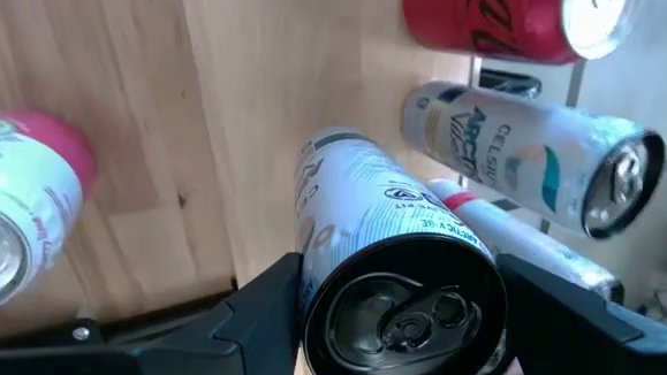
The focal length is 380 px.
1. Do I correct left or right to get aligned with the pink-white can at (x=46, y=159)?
left
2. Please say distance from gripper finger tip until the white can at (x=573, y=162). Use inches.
4.0 inches
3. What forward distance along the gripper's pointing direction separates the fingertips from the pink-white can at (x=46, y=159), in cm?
7.8 centimeters
